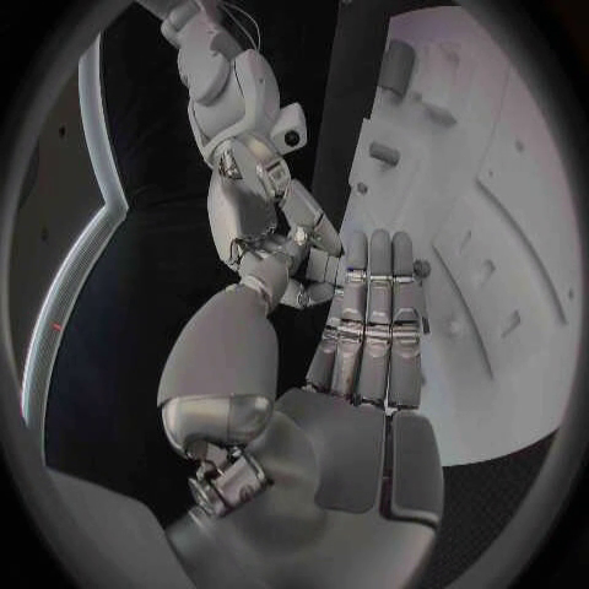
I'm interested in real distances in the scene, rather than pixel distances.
Distance, pixel (x=185, y=206) to pixel (x=167, y=227)? 23.2 centimeters.
Would you say pixel (x=395, y=174) or pixel (x=185, y=241) is farther from the camera? Pixel (x=185, y=241).
Depth to pixel (x=185, y=206), please. 114.6 centimeters.
